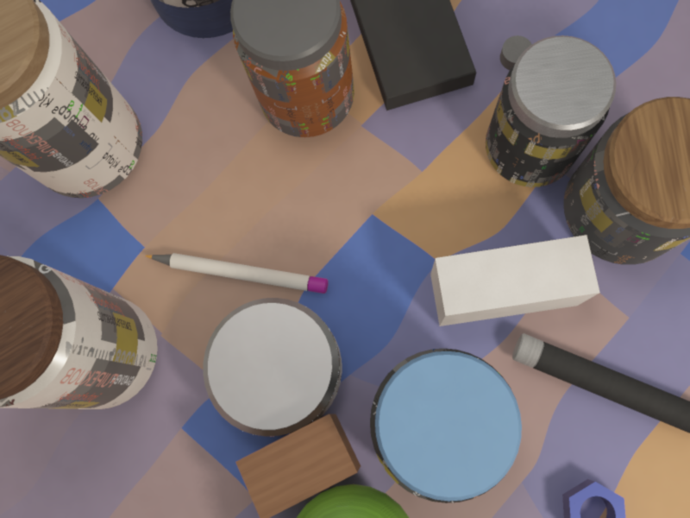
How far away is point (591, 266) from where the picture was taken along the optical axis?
1.338ft

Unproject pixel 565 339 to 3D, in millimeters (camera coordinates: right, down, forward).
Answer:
(144, 53, 449)

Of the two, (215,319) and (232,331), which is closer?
(232,331)

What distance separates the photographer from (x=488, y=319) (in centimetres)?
45.5

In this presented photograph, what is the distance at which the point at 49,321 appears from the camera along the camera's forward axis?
1.054ft

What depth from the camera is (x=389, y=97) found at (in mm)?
472

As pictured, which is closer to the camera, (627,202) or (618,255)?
(627,202)

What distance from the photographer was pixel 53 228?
0.488 m

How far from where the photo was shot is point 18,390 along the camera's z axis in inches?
12.75

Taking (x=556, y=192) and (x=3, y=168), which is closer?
(x=556, y=192)

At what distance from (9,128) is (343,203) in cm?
21.2

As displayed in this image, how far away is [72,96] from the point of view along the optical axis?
0.389 m

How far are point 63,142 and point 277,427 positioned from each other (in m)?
0.212

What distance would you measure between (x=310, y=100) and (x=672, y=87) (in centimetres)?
25.7

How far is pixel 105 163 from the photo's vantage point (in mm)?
455

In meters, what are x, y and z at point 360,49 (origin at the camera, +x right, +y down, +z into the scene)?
(0.012, -0.153, 0.503)

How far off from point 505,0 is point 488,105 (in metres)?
0.084
